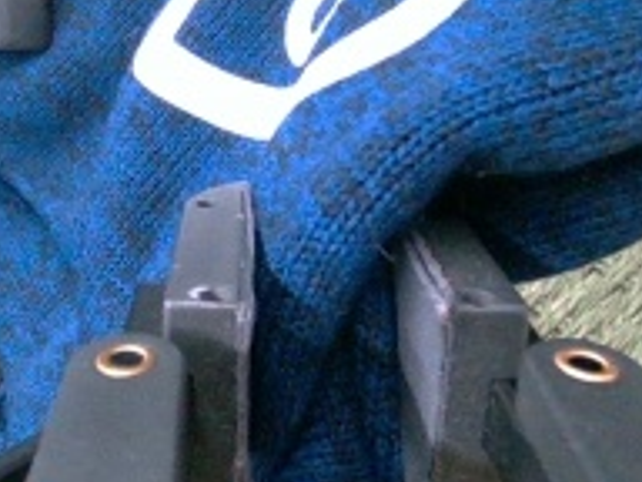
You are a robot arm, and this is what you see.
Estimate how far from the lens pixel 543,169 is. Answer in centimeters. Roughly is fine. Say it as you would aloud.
nine centimetres
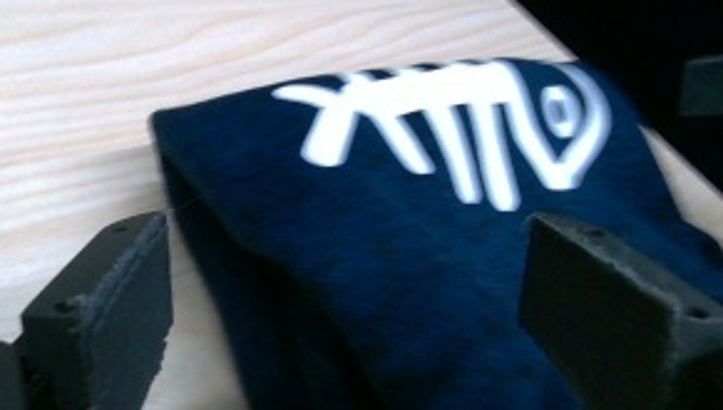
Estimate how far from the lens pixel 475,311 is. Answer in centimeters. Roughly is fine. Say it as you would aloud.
twelve centimetres
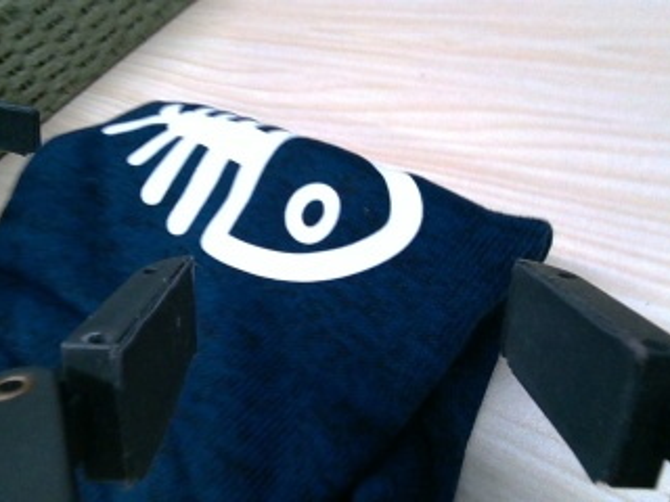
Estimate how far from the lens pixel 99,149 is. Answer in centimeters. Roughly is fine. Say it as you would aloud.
nineteen centimetres
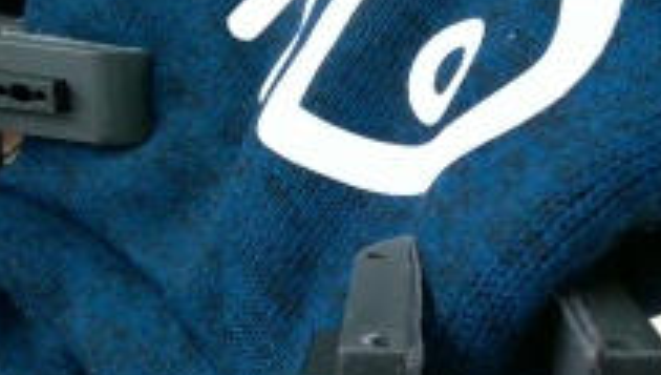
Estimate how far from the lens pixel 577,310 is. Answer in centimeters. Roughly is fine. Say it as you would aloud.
eight centimetres
